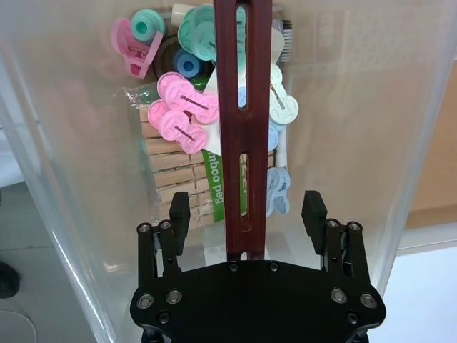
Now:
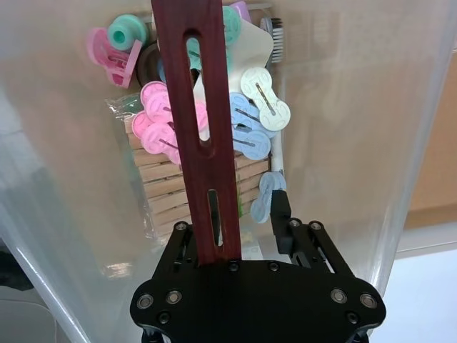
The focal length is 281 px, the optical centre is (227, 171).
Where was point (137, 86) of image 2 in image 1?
[153, 77]
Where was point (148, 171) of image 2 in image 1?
[159, 161]
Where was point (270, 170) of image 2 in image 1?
[274, 166]
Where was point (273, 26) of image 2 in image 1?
[283, 27]
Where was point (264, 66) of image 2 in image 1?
[275, 63]
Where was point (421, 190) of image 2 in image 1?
[415, 192]
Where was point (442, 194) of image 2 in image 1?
[434, 196]
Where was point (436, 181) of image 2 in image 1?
[429, 183]
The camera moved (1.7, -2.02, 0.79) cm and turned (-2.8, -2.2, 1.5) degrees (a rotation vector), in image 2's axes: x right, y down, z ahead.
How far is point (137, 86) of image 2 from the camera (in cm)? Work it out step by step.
Match in image 1: (153, 77)
Lens distortion: small
Without the rotation = (153, 77) rotated by (2.8, 2.2, -1.5) degrees = (161, 64)
Disparity in x = 161 − 137 = 24 px
Pixels from centre = 161 − 227 = -66 px
Depth = (focal length × move right − pixels from centre × move ahead) ÷ disparity = (281 × 1.7 − (-66) × 0.79) ÷ 24 = (477.7 − (-52.14)) ÷ 24 = 529.84 ÷ 24 = 22.1 cm
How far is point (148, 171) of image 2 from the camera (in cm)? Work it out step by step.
Match in image 1: (159, 161)
Lens distortion: small
Without the rotation = (159, 161) rotated by (2.8, 2.2, -1.5) degrees = (170, 149)
Disparity in x = 170 − 148 = 22 px
Pixels from centre = 170 − 227 = -57 px
Depth = (focal length × move right − pixels from centre × move ahead) ÷ disparity = (281 × 1.7 − (-57) × 0.79) ÷ 22 = (477.7 − (-45.03)) ÷ 22 = 522.73 ÷ 22 = 23.8 cm
